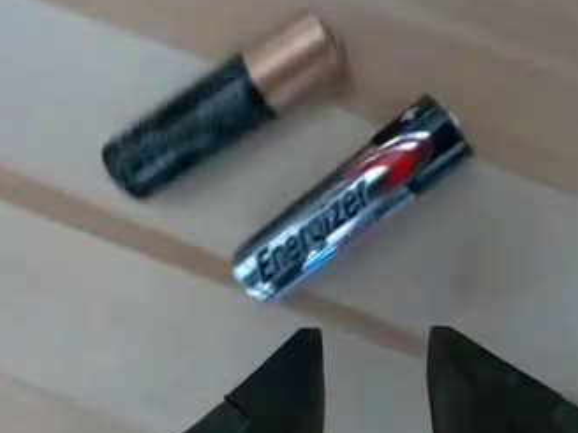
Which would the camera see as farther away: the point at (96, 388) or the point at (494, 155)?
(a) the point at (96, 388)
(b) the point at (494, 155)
(a)
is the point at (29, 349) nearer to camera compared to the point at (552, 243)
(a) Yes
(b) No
(b)
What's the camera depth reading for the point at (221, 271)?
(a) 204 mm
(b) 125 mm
(b)
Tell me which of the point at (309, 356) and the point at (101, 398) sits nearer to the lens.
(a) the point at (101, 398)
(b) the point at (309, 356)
(b)
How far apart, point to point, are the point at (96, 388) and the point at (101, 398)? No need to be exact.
3 mm
